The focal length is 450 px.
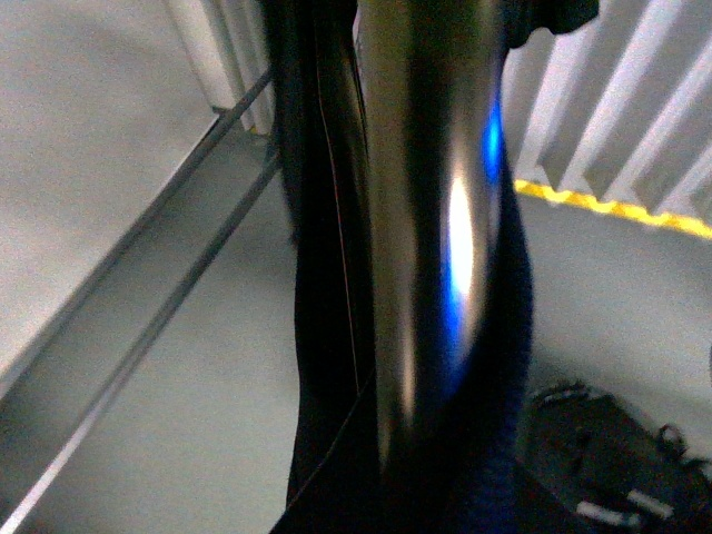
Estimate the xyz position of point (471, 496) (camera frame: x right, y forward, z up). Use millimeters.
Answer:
(16, 61, -31)

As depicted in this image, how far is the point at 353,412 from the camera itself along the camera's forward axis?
0.243 feet

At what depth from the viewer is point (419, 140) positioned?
0.205 feet

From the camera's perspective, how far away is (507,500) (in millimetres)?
59

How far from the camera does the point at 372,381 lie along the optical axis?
0.084 m

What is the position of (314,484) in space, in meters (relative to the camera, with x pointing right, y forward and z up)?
(-0.006, 0.060, -0.029)

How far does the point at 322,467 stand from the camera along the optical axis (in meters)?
0.063

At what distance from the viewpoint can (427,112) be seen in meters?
0.061

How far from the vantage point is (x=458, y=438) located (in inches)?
2.72

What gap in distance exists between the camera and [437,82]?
0.196 ft

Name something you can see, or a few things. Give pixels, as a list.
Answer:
- blurred shiny tube (428, 245)
